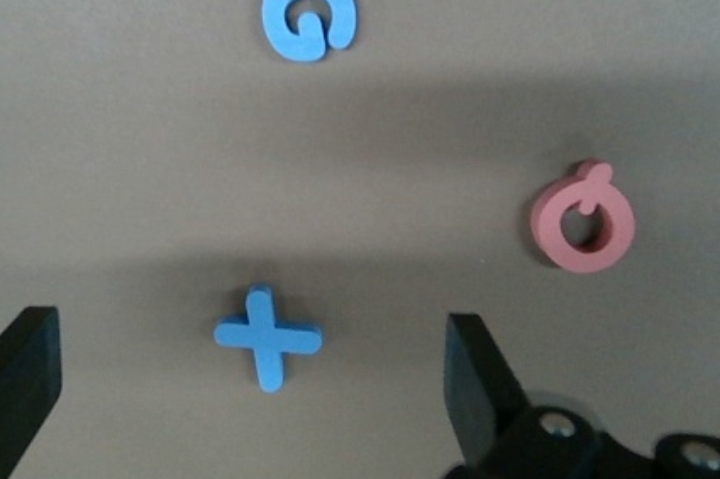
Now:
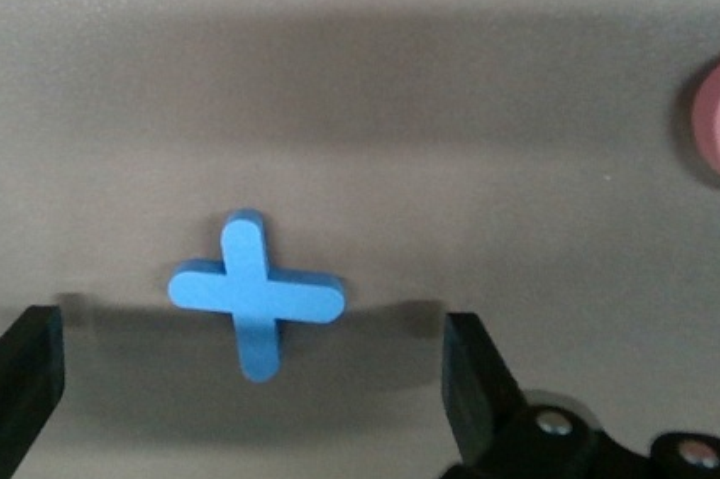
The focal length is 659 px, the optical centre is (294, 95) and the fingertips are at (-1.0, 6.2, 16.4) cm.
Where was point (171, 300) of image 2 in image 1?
[215, 341]
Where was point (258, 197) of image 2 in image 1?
[268, 275]
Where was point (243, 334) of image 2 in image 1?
[260, 362]
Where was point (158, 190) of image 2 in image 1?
[207, 272]
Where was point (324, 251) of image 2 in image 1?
[309, 309]
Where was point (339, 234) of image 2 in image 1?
[319, 298]
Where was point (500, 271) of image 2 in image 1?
[420, 321]
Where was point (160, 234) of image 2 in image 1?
[208, 299]
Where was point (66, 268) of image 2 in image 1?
[145, 317]
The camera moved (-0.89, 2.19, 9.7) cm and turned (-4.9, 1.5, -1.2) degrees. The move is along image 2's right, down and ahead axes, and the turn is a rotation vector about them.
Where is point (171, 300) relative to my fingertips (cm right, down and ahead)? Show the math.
Same point in image 1: (215, 341)
Lens distortion: small
Corrected for the turn = (215, 341) rotated by (4.9, -1.5, 1.2) degrees = (195, 278)
Parallax in x = 195 - 171 = 24 px
Pixels from centre = 195 - 294 = -99 px
Depth = (focal length * move right - pixels from centre * move ahead) / parallax = (659 * (-0.89) - (-99) * 9.7) / 24 = (-586.51 - (-960.3)) / 24 = 373.79 / 24 = 15.6 cm
Right of the camera = (x - centre x) * depth / focal length = (171 - 294) * 15.6 / 659 = -2.9 cm
Down from the camera = (y - centre y) * depth / focal length = (300 - 95) * 15.6 / 659 = 4.9 cm
Offset = (right, down, depth) - fingertips = (-2.9, 4.9, 15.6) - (-1.0, 6.2, 16.4) = (-1.9, -1.3, -0.8) cm
Is that point where the fingertips would close? maybe
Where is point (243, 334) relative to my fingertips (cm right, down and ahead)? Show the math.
Same point in image 1: (260, 362)
Lens distortion: small
Corrected for the turn = (260, 362) rotated by (4.9, -1.5, 1.2) degrees = (239, 298)
Parallax in y = 298 - 334 = -36 px
Pixels from centre = 298 - 95 = 203 px
Depth = (focal length * move down - pixels from centre * move ahead) / parallax = (659 * 2.19 - 203 * 9.7) / (-36) = (1443.21 - 1969.1) / (-36) = -525.89 / (-36) = 14.6 cm
Right of the camera = (x - centre x) * depth / focal length = (243 - 294) * 14.6 / 659 = -1.1 cm
Down from the camera = (y - centre y) * depth / focal length = (334 - 95) * 14.6 / 659 = 5.3 cm
Offset = (right, down, depth) - fingertips = (-1.1, 5.3, 14.6) - (-1.0, 6.2, 16.4) = (-0.1, -0.9, -1.8) cm
Is that point where the fingertips would close? maybe
